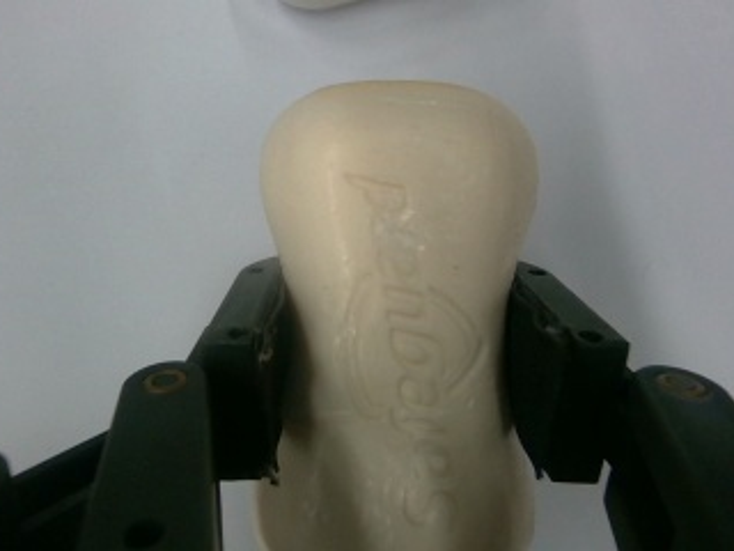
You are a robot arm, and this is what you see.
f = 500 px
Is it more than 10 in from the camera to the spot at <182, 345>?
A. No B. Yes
A
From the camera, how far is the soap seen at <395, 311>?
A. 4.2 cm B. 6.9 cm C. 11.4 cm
B
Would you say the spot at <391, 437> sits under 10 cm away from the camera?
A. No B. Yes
B
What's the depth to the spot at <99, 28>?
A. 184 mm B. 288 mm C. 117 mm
A
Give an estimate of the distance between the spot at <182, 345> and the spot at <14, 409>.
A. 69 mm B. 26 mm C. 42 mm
A
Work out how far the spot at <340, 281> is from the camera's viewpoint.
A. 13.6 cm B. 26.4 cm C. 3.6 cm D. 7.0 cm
D
